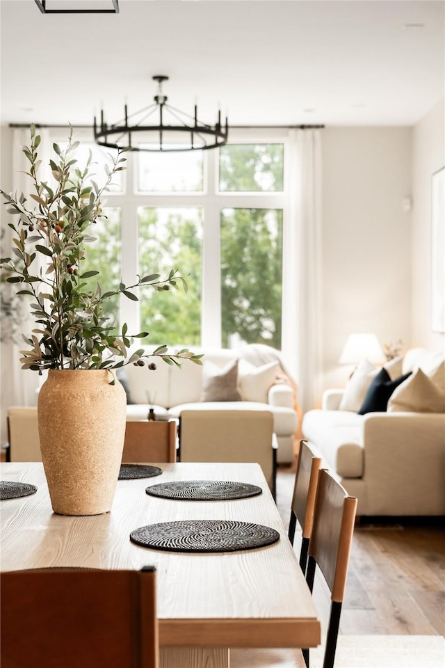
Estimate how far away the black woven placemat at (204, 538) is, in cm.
161.2
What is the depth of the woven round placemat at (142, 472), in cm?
240.8
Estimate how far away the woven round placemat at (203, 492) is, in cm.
209.2
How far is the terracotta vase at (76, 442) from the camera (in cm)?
180.6
